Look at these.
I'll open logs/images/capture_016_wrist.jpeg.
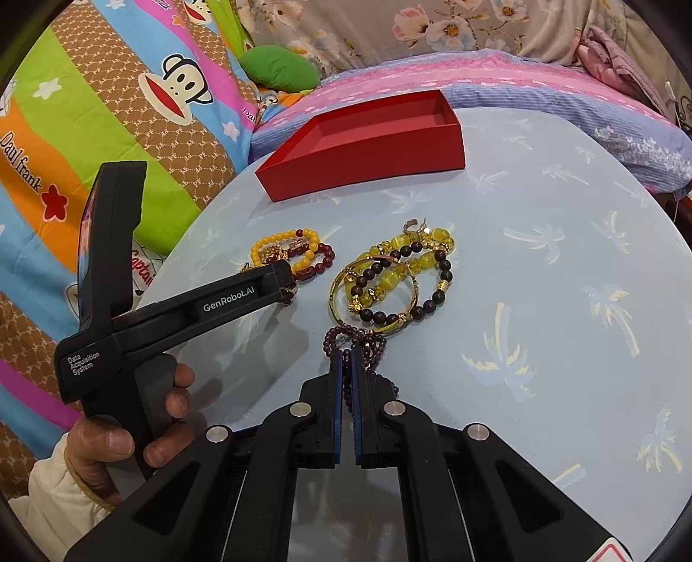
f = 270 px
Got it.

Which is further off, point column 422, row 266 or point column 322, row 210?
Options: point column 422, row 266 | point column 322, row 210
point column 322, row 210
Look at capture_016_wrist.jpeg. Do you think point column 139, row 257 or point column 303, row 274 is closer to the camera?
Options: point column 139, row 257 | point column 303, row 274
point column 303, row 274
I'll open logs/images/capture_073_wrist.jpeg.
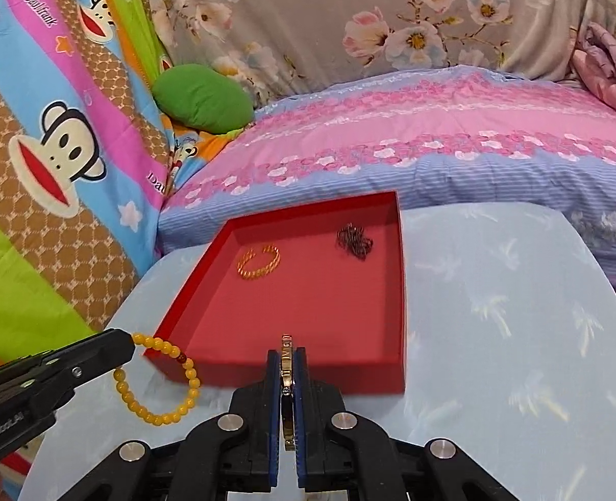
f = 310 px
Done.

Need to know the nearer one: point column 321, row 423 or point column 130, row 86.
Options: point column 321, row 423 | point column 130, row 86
point column 321, row 423
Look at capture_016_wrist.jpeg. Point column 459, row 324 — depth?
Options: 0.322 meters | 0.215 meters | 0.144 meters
0.144 meters
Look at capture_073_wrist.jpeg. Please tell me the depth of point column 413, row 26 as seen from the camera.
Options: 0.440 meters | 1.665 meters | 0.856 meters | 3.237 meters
0.856 meters
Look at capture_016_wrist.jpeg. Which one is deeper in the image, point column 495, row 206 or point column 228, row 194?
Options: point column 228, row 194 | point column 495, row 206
point column 228, row 194
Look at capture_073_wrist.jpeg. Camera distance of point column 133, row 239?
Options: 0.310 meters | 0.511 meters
0.511 meters
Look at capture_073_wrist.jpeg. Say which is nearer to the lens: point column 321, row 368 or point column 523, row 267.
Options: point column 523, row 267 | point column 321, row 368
point column 321, row 368
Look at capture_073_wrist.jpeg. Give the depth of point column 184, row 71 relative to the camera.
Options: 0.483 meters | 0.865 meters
0.865 meters
